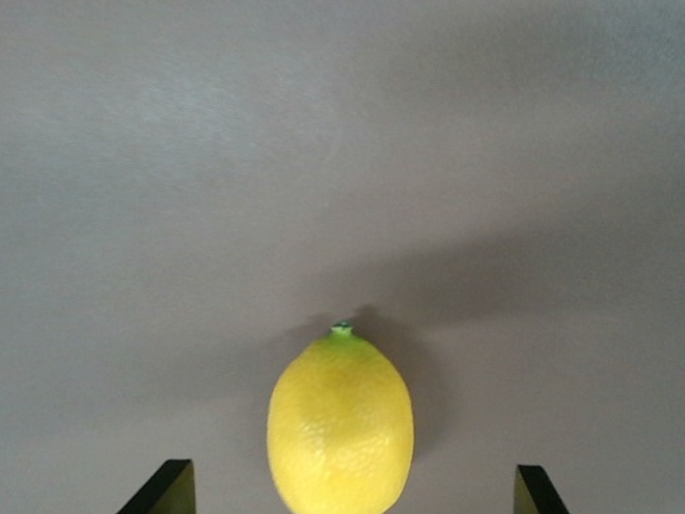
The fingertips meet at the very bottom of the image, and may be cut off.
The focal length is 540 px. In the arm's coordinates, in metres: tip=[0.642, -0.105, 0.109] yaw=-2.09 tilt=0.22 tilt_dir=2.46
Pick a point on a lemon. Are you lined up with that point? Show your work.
Lemon: pixel (341, 429)
Going straight down, the gripper lands at: (365, 419)
Gap right in the image ≈ -0.009 m
Gap up in the image ≈ -0.003 m
Image right, in the arm's axes = (cos(yaw), sin(yaw)) = (cos(-2.09), sin(-2.09)) = (-0.496, -0.868)
Image up, in the arm's axes = (-sin(yaw), cos(yaw)) = (0.868, -0.496)
Move = gap right × image right + gap up × image up = -0.009 × (-0.496, -0.868) + (-0.003) × (0.868, -0.496) = (0.002, 0.009) m
Goal = tip + move = (0.642, -0.105) + (0.002, 0.009) = (0.644, -0.096) m
Length of the move = √(0.002² + 0.009²) = 0.009 m
Lined up (within 0.02 m)? 0.009 < 0.02, so yes
